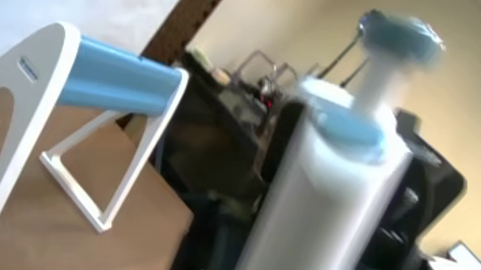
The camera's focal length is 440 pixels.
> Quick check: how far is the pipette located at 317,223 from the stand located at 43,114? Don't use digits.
Three hundred forty-six millimetres.
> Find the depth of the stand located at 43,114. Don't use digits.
Three hundred ninety-one millimetres.
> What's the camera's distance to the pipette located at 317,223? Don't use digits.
One hundred eleven millimetres.
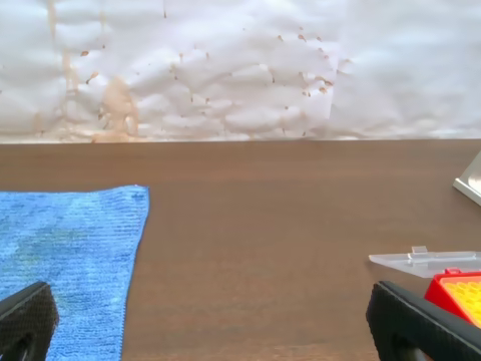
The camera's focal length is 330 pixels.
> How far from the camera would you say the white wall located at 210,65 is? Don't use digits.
Five hundred fifty-eight millimetres.
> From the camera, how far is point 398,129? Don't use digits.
Six hundred sixty-nine millimetres.
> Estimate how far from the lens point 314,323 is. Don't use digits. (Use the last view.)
Two hundred ninety millimetres.
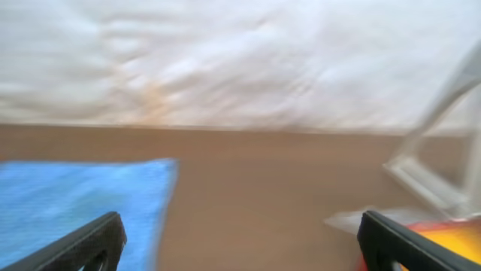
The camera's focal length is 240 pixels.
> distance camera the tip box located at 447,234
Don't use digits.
Two hundred seventy millimetres.
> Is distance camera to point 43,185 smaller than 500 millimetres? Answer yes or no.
Yes.
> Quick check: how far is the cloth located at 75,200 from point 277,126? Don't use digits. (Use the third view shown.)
Four hundred seventy-one millimetres.
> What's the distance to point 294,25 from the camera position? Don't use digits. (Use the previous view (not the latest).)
Five hundred fifty-one millimetres.
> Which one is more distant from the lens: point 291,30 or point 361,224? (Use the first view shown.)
Point 291,30.
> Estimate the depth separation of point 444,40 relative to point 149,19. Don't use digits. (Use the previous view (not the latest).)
Ninety-four millimetres.
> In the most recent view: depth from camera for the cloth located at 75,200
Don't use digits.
Three hundred fifty-five millimetres.
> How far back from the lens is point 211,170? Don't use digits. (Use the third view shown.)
Four hundred fifty-five millimetres.
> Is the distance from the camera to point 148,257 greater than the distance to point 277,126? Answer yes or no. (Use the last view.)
No.
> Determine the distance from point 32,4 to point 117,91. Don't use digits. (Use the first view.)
Three hundred thirty-one millimetres.
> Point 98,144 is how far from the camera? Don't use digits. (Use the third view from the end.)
Nine hundred twenty millimetres.
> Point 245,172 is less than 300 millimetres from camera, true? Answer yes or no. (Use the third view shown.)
No.
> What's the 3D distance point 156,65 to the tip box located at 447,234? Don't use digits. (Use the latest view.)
Five hundred seventy-six millimetres.
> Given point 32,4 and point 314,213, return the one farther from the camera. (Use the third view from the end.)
Point 32,4.
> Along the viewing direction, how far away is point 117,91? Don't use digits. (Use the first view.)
Five hundred twelve millimetres.
